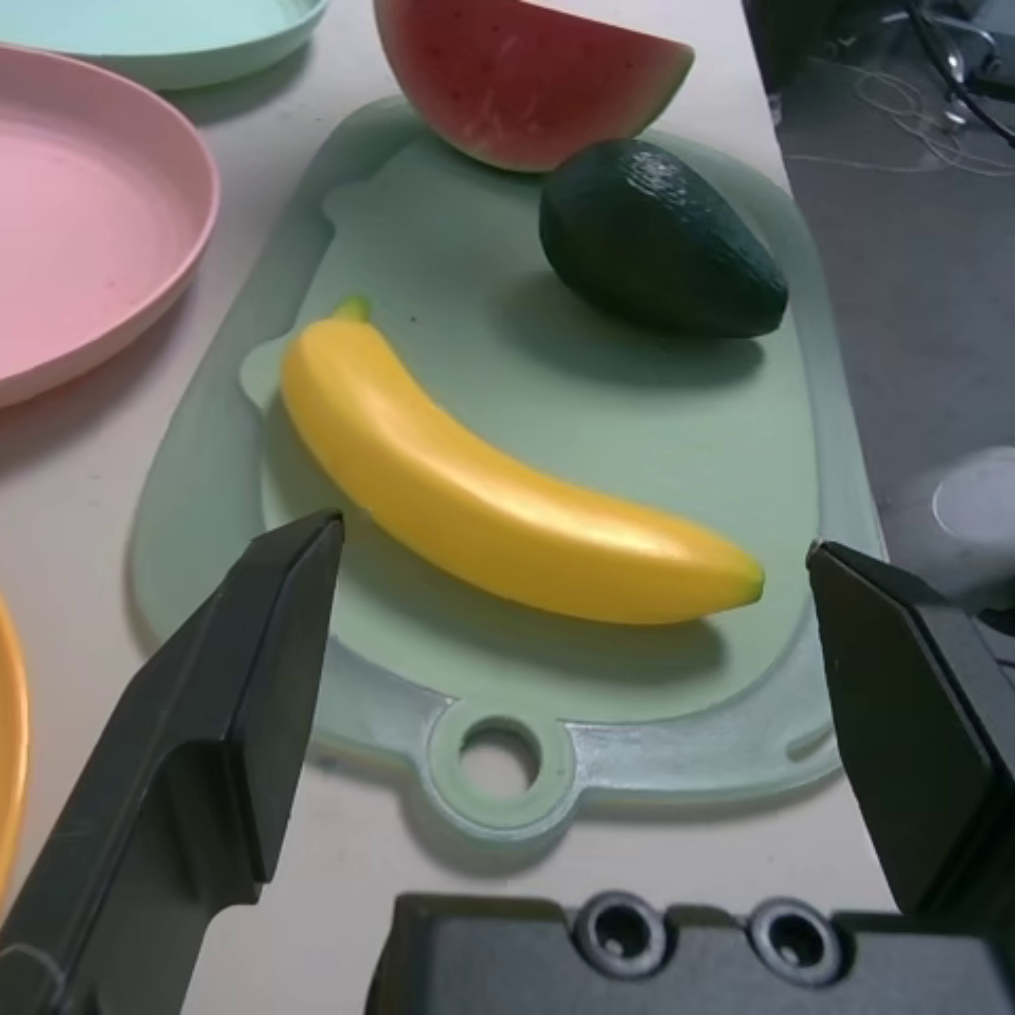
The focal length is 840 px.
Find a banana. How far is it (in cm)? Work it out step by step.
Position in the image: (552, 544)
Edge pixels: (284, 358), (684, 620)
Size in pixels = sqrt((684 - 284)**2 + (620 - 358)**2) = 478 px
True size ~ 13.2 cm
Distance = focal length * true size / size in pixels = 840 * 13.2 / 478 = 23.2 cm
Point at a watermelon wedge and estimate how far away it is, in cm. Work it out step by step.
Position in the image: (523, 83)
Edge pixels: (386, 51), (649, 120)
Size in pixels = sqrt((649 - 386)**2 + (120 - 51)**2) = 272 px
True size ~ 10.9 cm
Distance = focal length * true size / size in pixels = 840 * 10.9 / 272 = 33.7 cm
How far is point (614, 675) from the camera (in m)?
0.218
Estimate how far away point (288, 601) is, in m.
0.098
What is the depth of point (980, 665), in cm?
9.0
